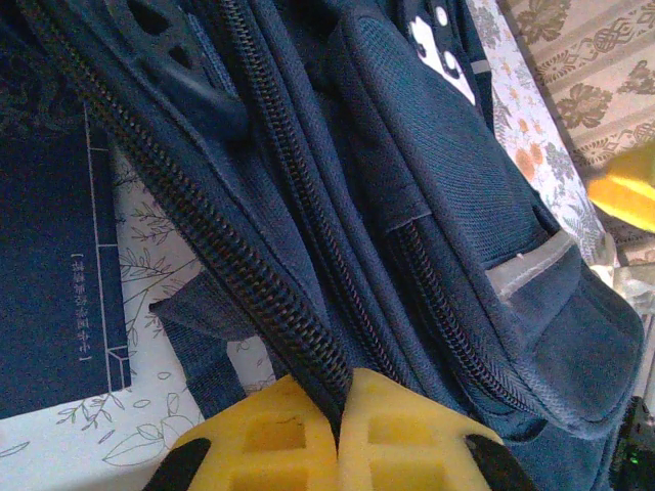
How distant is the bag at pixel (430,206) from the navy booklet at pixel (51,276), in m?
It comes to 0.170 meters.
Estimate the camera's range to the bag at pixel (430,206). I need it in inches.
Around 3.8 inches.
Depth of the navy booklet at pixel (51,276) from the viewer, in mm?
It's 176 millimeters away.
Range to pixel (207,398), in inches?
The camera is 8.2 inches from pixel (207,398).
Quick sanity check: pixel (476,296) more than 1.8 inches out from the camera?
yes
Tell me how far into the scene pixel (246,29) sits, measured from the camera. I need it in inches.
The depth is 3.4 inches.
